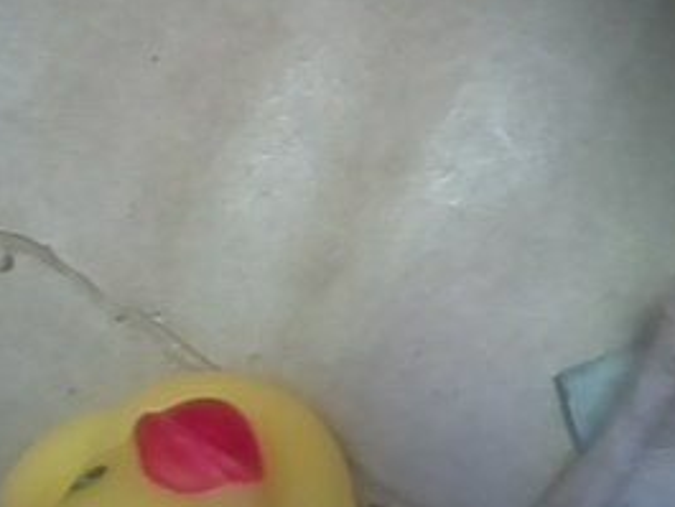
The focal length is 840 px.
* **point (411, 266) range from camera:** 8.9 cm
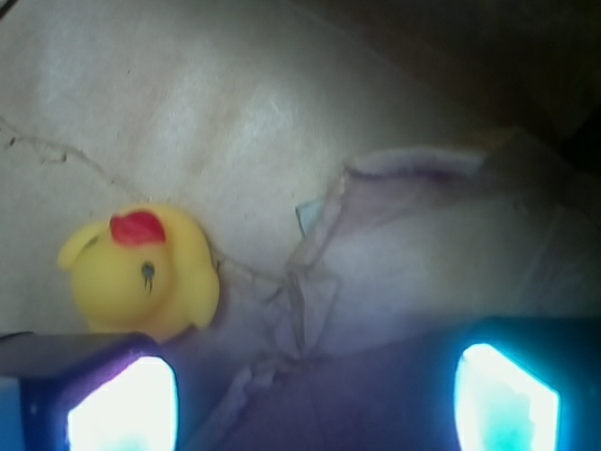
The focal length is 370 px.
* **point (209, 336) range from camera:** 9.0 cm
